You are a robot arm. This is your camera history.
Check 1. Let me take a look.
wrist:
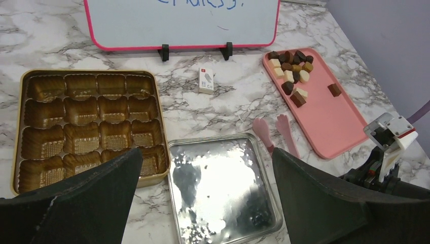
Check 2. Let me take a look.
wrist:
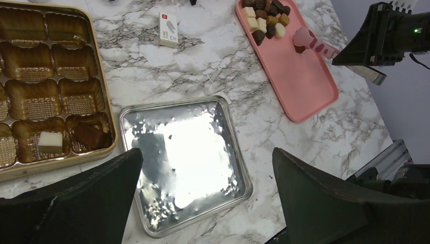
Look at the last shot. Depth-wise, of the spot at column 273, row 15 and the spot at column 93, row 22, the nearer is the spot at column 93, row 22.
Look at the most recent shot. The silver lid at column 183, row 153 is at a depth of 340mm.
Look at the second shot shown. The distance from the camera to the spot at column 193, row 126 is 361mm.
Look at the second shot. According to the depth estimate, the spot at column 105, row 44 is 327mm from the camera.
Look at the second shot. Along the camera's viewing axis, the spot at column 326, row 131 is 533mm out.
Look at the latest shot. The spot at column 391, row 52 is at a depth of 372mm.
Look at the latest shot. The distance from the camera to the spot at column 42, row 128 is 236mm.
